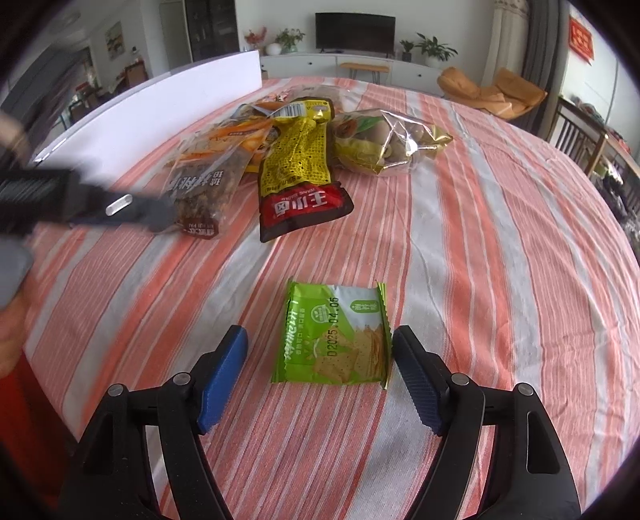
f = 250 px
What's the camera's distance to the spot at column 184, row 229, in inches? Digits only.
6.5
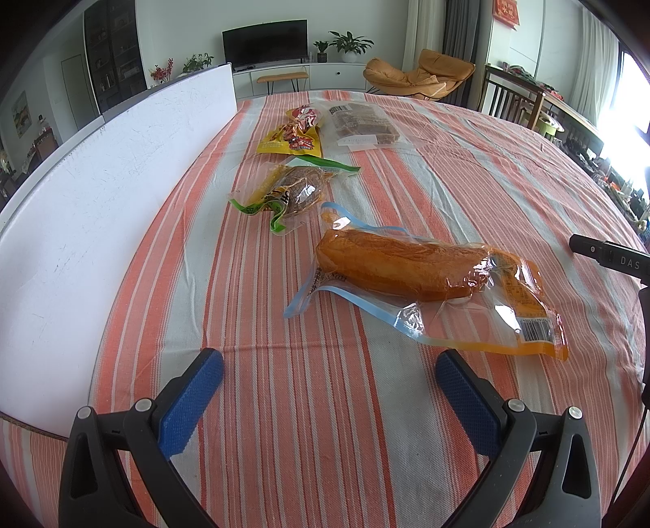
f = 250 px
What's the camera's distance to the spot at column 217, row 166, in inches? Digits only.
8.8
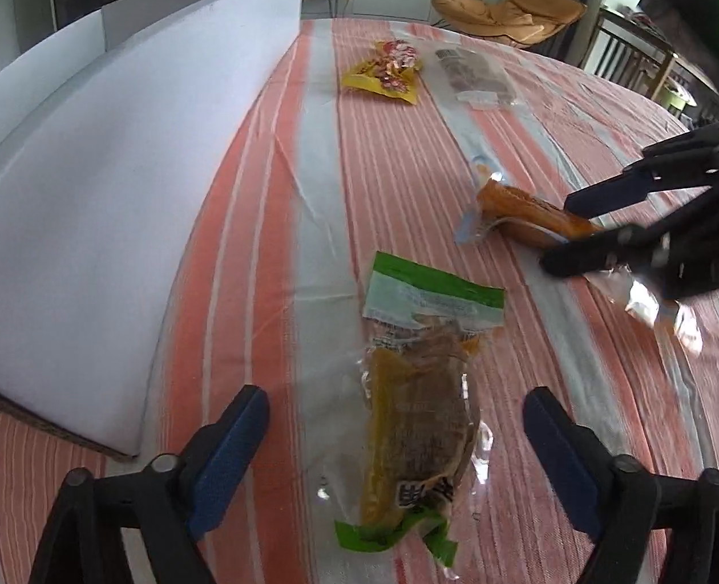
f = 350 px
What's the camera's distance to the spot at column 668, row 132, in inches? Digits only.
15.5
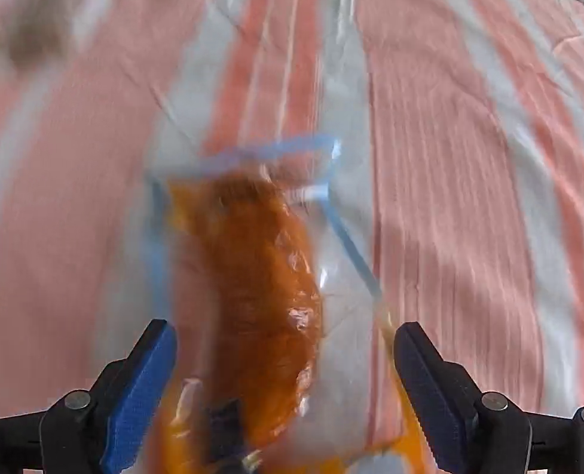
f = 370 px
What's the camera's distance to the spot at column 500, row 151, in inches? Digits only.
6.7
